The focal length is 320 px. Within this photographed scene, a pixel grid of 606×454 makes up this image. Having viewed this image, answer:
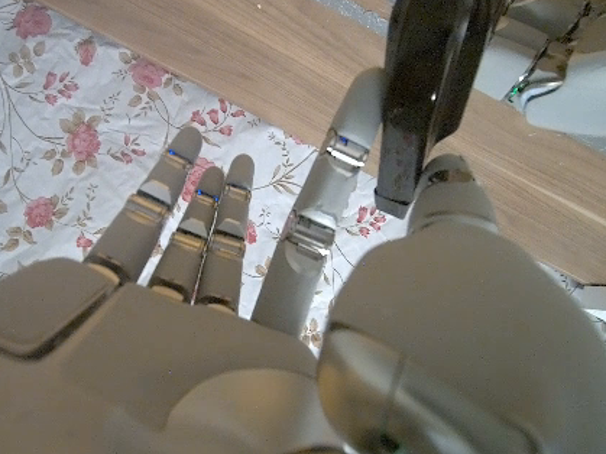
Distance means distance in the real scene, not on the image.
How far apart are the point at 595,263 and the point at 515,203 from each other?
0.21m

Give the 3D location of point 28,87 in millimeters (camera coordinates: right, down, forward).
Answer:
(-459, -217, 468)

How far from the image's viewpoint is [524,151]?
1.429 feet

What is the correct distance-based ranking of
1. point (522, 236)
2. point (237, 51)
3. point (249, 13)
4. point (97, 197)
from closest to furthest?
point (249, 13)
point (237, 51)
point (97, 197)
point (522, 236)

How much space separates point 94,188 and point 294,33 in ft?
1.24

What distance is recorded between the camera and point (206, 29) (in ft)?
1.35

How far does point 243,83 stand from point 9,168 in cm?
40.3

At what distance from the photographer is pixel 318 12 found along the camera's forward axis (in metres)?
0.34

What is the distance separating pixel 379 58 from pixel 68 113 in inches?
19.19

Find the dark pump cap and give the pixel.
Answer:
[431,78]

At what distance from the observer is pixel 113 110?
19.94 inches

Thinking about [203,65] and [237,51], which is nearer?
[237,51]

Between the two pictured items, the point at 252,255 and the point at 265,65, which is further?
the point at 252,255

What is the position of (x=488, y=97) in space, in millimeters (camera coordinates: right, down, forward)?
(188, -125, 380)

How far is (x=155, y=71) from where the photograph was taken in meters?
0.53

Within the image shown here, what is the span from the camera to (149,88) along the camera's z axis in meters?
0.53

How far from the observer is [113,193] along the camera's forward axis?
0.49 meters

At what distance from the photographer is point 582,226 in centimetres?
54.2
